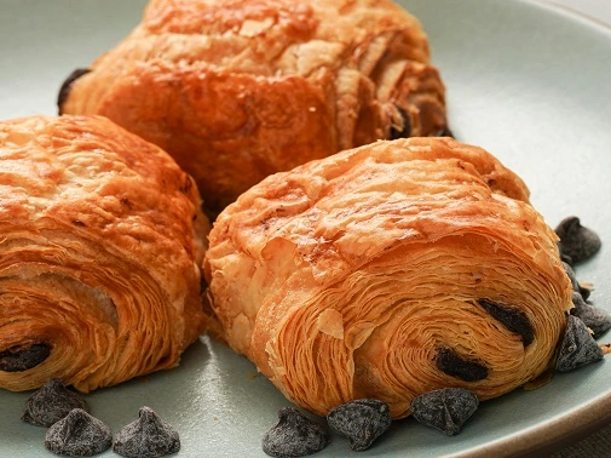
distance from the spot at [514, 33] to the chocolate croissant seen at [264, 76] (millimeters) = 71
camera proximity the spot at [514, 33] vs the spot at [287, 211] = spot at [287, 211]
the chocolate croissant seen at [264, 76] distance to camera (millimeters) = 521
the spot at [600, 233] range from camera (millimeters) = 513
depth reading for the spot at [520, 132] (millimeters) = 544
